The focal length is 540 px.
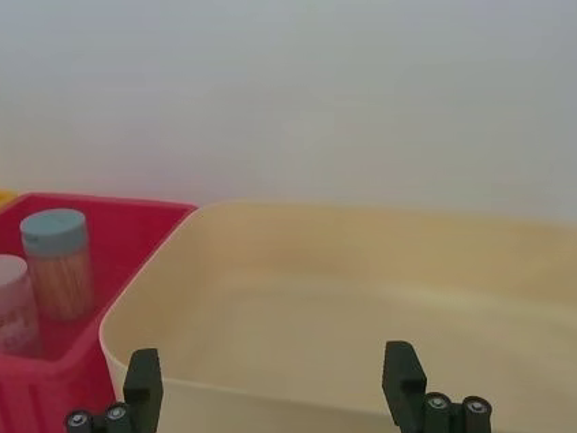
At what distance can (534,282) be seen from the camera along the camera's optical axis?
46.1cm

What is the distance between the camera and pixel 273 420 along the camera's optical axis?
24.2 cm

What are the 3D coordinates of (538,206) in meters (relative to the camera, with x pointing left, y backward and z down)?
(-0.220, -0.490, -0.008)

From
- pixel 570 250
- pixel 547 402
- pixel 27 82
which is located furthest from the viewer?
pixel 27 82

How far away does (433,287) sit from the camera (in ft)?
1.568

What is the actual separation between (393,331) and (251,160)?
0.213m

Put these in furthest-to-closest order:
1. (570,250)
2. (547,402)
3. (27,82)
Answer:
(27,82), (570,250), (547,402)

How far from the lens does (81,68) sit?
20.72 inches

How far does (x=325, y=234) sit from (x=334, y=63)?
0.149m

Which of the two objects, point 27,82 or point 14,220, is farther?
point 27,82

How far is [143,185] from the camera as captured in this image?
1.853ft

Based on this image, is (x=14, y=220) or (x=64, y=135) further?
(x=64, y=135)

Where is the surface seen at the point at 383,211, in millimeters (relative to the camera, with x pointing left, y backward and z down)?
(-83, -477, -4)

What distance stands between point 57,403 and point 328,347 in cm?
20.6

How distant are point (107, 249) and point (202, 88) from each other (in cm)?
17.9

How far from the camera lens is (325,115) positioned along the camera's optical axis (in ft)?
1.632

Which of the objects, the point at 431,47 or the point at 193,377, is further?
the point at 431,47

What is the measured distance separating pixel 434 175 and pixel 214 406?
0.327m

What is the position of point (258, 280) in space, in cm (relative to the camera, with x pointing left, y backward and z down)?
(2.8, -49.2, 5.9)

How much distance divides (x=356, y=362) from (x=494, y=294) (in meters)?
0.148

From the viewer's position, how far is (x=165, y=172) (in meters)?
0.554

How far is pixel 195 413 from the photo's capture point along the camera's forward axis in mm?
252

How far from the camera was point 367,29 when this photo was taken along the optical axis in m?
0.459
